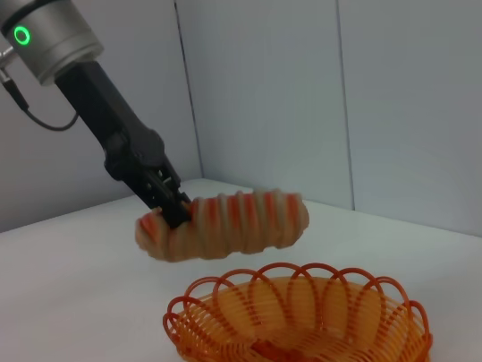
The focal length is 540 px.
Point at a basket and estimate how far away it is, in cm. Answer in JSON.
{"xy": [298, 336], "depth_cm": 40.4}
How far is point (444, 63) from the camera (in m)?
0.540
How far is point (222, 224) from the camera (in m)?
0.415
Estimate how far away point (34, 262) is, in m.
0.679
